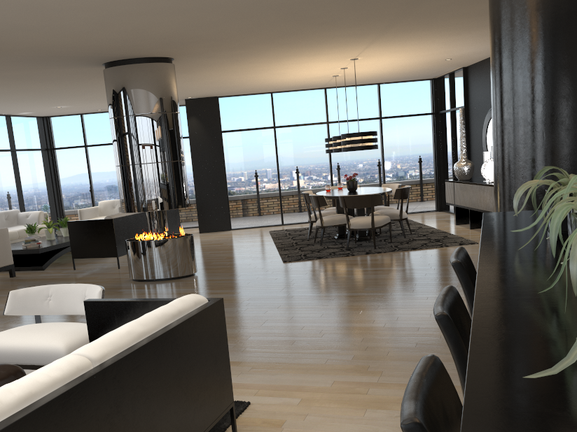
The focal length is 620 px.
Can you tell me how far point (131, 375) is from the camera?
2.28 m

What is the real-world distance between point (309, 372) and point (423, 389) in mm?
2909

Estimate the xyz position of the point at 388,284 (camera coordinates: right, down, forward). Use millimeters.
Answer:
(1056, 725, 6532)

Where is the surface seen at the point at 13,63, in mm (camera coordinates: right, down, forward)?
(-3134, -1738, 7139)

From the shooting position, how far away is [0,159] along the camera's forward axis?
40.5ft

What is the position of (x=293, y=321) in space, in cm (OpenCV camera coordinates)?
(5, 92, 533)

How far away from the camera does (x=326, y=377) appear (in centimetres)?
393

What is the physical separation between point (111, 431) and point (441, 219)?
33.5 feet

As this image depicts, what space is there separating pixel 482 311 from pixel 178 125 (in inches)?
270

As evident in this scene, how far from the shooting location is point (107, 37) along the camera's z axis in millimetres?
6238

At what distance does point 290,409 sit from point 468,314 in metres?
1.74

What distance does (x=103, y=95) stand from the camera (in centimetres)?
1083

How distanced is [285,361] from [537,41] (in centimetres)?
259

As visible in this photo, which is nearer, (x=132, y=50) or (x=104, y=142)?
(x=132, y=50)

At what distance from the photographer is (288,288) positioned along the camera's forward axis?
673 cm

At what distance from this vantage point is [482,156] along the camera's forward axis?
1095 cm

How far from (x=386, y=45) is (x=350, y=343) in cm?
496

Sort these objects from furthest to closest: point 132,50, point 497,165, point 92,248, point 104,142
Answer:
point 104,142 → point 92,248 → point 132,50 → point 497,165

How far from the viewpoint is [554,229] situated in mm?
1439

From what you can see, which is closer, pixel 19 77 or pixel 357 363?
pixel 357 363

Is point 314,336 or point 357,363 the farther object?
point 314,336

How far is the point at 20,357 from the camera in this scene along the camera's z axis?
368 centimetres

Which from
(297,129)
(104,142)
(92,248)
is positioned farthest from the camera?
(104,142)
